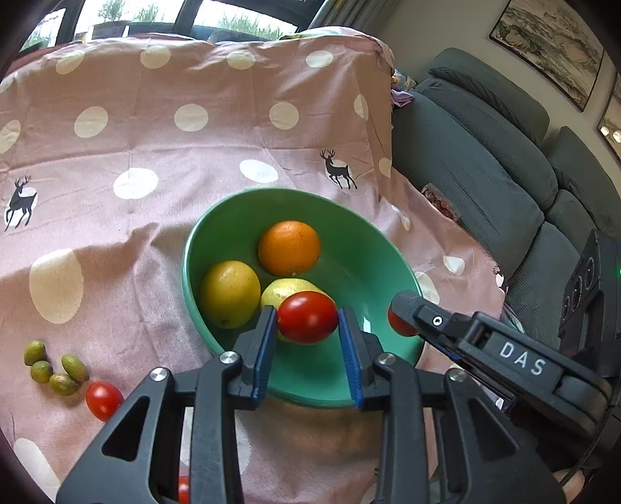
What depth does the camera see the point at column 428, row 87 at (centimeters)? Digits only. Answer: 69.0
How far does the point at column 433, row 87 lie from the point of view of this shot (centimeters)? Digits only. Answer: 67.9
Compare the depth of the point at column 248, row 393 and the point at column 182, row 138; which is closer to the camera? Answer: point at column 248, row 393
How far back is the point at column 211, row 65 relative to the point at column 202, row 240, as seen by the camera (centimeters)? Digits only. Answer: 18.8
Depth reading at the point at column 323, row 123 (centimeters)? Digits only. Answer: 47.7
